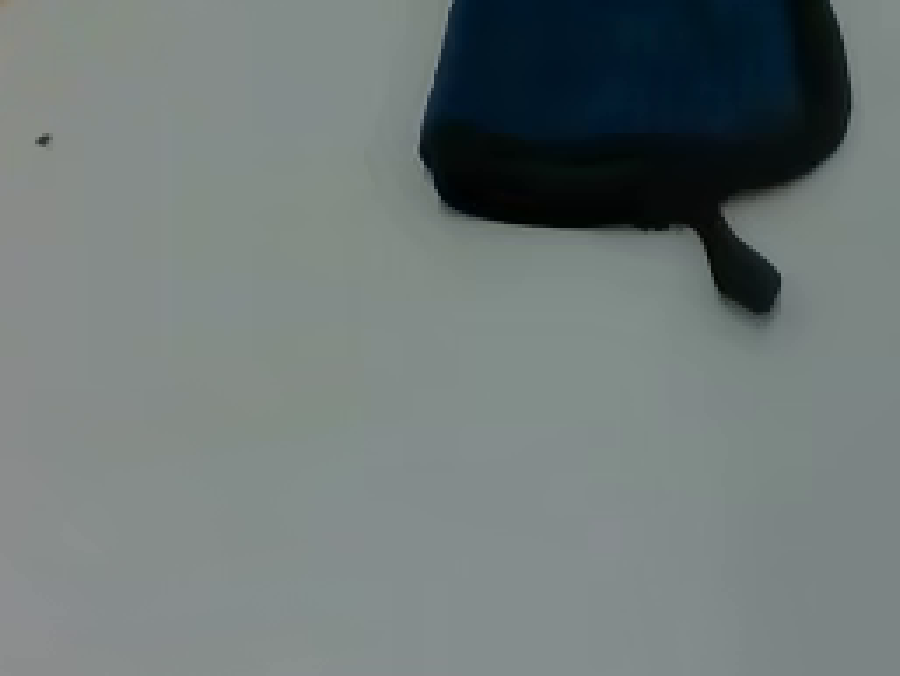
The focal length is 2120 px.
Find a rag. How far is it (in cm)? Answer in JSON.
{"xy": [632, 40], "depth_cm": 59.2}
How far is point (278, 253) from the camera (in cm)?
57.1
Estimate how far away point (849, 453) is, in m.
0.53
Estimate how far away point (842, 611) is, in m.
0.51
